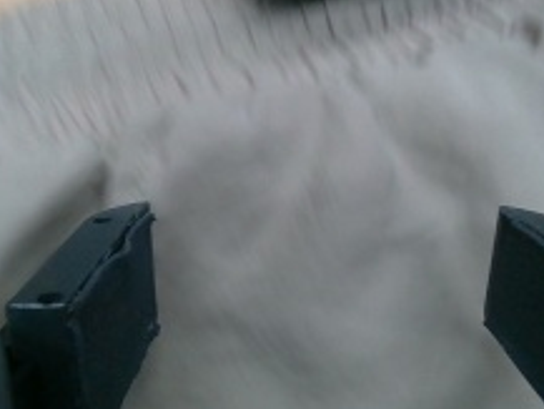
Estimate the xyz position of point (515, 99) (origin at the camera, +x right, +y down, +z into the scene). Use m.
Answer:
(0.067, -0.029, 0.149)

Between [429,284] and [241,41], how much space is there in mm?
93

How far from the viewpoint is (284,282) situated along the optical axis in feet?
0.359

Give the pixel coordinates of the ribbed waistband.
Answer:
(214, 33)

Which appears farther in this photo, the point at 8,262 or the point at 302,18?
the point at 302,18

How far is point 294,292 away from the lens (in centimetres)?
10.8

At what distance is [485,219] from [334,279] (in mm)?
38

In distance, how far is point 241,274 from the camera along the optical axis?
0.362 ft

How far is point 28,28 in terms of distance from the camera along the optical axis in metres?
0.164

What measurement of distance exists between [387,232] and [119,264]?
0.199 ft

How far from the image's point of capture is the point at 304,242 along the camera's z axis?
116mm

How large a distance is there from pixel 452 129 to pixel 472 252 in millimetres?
38

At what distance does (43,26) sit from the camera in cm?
16.4

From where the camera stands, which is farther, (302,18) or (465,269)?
(302,18)

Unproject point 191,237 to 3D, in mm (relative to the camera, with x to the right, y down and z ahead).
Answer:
(-17, 7, 116)

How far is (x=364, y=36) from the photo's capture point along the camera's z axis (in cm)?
16.5

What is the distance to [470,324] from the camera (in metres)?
0.104
